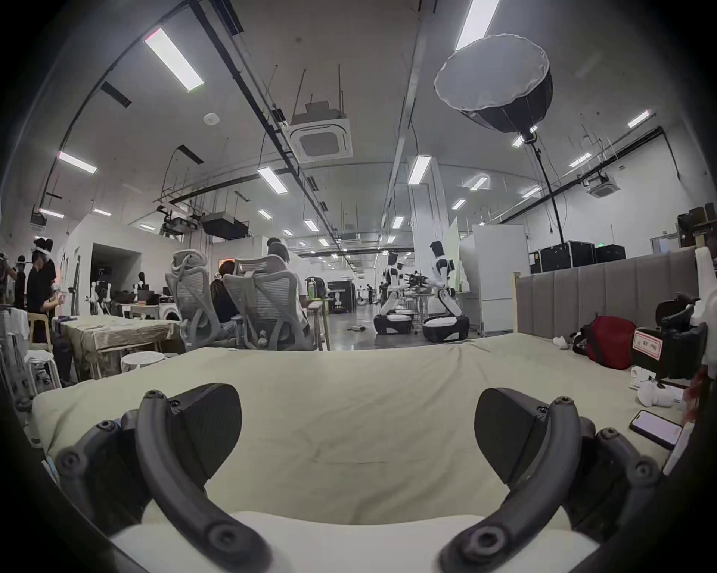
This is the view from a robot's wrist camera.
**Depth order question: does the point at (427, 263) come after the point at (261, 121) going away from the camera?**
yep

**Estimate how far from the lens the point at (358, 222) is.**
~8.56 metres

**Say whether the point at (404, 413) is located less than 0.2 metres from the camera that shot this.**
nope

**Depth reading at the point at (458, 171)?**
~6.23 metres

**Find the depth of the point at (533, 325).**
~0.91 metres

